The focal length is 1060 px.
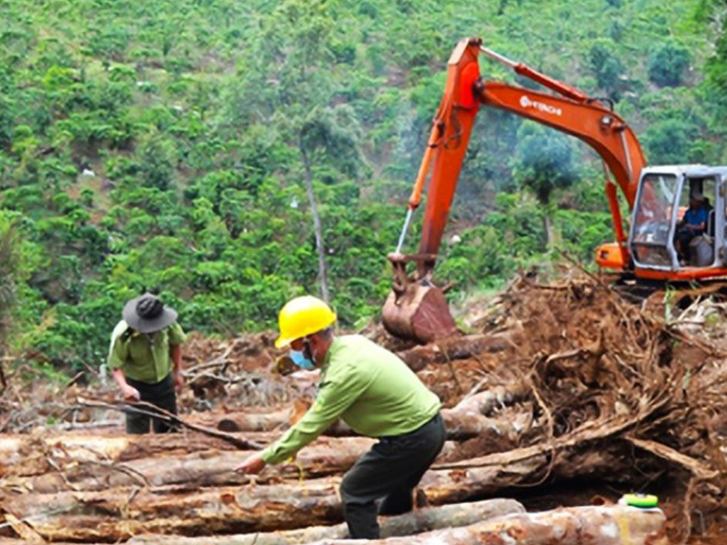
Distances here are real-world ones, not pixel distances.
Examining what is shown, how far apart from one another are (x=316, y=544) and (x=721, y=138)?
31529 mm

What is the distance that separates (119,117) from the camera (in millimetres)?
29348

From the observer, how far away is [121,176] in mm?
27622

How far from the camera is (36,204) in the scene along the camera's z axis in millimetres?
24987

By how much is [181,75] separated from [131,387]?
1048 inches

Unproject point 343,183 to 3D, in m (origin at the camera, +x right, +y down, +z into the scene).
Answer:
(-0.61, -2.54, 30.08)

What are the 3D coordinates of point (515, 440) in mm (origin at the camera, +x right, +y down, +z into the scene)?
(973, 1104, 7188)

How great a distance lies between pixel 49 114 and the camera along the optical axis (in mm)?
28486

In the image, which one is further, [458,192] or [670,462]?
[458,192]

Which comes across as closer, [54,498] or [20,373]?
[54,498]

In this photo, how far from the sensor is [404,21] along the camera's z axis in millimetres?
39735

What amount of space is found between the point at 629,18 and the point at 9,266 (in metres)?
32.2

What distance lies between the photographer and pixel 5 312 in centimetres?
1589

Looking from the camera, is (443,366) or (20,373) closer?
(443,366)

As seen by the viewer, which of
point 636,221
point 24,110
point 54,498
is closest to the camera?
point 54,498

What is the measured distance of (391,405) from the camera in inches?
204

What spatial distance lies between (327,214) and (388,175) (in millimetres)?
3993

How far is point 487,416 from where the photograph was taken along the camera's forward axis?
825cm

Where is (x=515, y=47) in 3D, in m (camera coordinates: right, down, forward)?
(5.12, -7.79, 37.37)

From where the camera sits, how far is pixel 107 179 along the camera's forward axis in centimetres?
2778

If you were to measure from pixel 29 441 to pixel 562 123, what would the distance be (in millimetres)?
7871

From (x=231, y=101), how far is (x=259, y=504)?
23663 millimetres

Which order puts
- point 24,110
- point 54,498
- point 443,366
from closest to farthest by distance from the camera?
point 54,498 → point 443,366 → point 24,110
